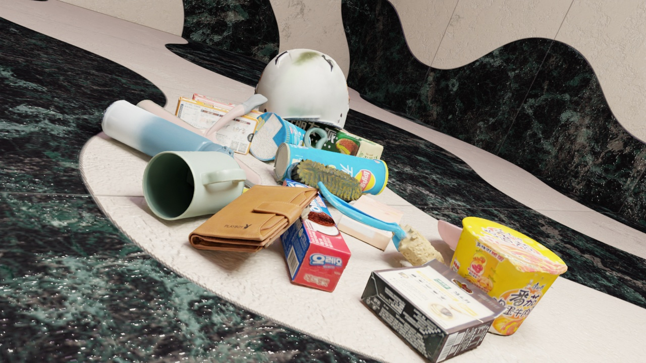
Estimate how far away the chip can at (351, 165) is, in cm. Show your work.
Edge pixels: (275, 161), (387, 177)
Physical size parallel to the image plane: about 21.5 cm
Size in the image = sqrt((387 - 275)^2 + (177 - 161)^2) = 113 px
Focal length: about 460 px
Distance from the camera = focal length * physical size / size in the image = 460 * 21.5 / 113 = 87.5 cm
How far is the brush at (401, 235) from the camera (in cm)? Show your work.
Edge pixels: (321, 182), (429, 261)
Physical size parallel to the image plane: about 18.3 cm
Size in the image = sqrt((429 - 321)^2 + (261 - 182)^2) = 134 px
Distance from the camera = focal length * physical size / size in the image = 460 * 18.3 / 134 = 62.8 cm
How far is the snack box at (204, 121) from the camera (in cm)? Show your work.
Edge pixels: (175, 114), (254, 129)
Physical size parallel to the image plane: about 15.6 cm
Size in the image = sqrt((254 - 175)^2 + (129 - 114)^2) = 80 px
Distance from the camera = focal length * physical size / size in the image = 460 * 15.6 / 80 = 89.7 cm
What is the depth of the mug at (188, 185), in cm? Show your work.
Edge pixels: (142, 185), (244, 185)
Physical size parallel to the image plane: about 12.8 cm
Size in the image = 244 - 142 = 102 px
Distance from the camera = focal length * physical size / size in the image = 460 * 12.8 / 102 = 57.7 cm
